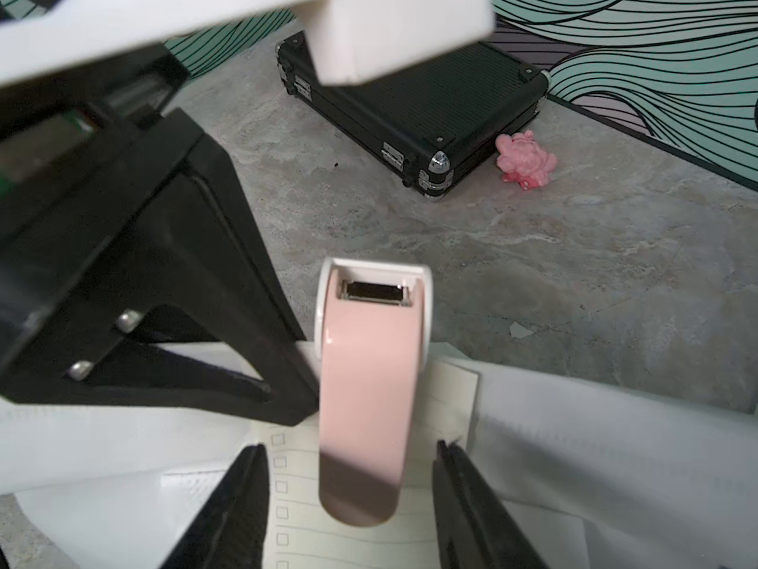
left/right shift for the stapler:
right 0.5 cm
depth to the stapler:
10.5 cm
